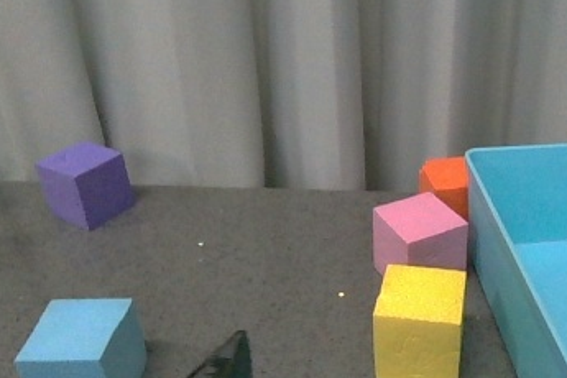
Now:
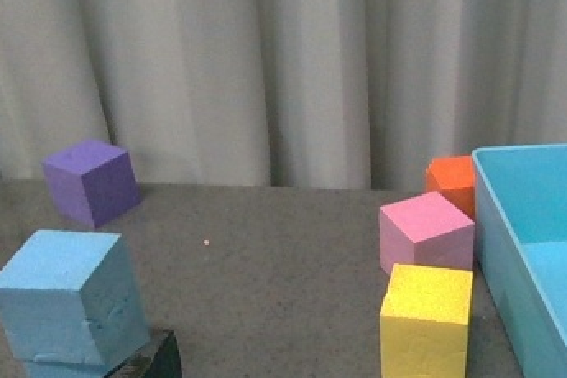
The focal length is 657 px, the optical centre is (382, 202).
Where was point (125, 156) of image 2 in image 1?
[119, 159]
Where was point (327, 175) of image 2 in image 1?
[322, 176]
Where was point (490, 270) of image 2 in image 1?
[483, 270]
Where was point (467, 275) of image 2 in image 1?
[460, 275]
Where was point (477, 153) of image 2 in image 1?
[470, 154]
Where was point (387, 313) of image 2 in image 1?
[380, 313]
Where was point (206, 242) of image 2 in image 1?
[200, 244]
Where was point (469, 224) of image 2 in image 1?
[462, 224]
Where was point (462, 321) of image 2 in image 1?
[455, 321]
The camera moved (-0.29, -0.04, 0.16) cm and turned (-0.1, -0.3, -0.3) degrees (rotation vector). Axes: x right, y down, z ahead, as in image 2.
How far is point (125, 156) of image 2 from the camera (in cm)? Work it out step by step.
In image 1: (119, 159)
Lens distortion: small
Without the rotation = (119, 159) rotated by (0.1, 0.3, 0.3) degrees = (123, 157)
Shift in x = 123 − 125 = -2 px, too small to triangulate
Depth by eye ≈ 66.1 cm
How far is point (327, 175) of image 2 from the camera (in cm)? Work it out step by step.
In image 1: (322, 176)
Lens distortion: small
Without the rotation = (322, 176) rotated by (0.1, 0.3, 0.3) degrees = (326, 175)
Shift in x = 326 − 327 = -1 px, too small to triangulate
Depth by eye ≈ 72.1 cm
